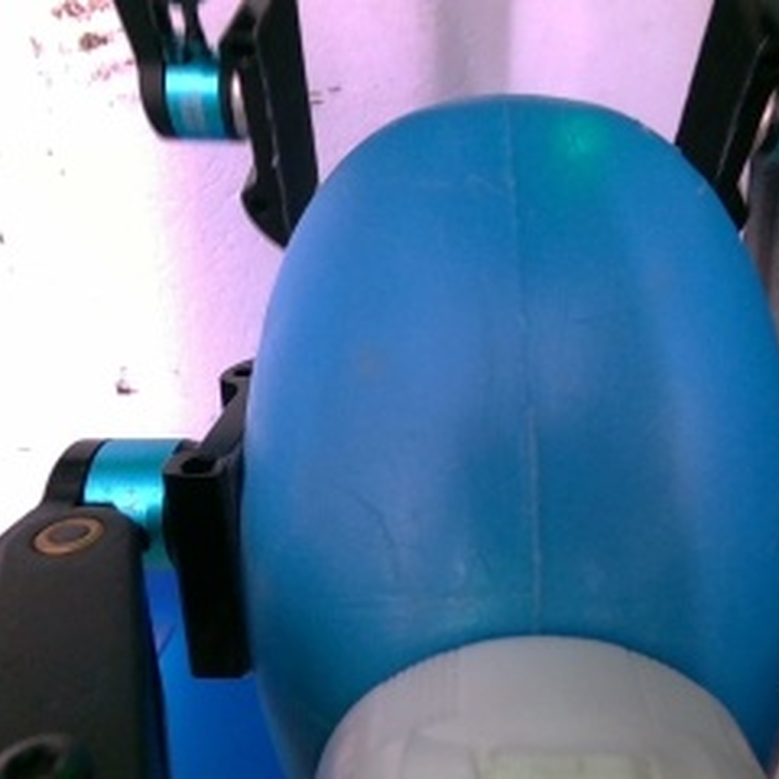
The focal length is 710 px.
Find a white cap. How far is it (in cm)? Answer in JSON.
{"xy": [546, 705], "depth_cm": 5.7}
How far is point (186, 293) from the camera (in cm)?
28.4
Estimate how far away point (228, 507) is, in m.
0.082
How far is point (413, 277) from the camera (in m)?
0.074
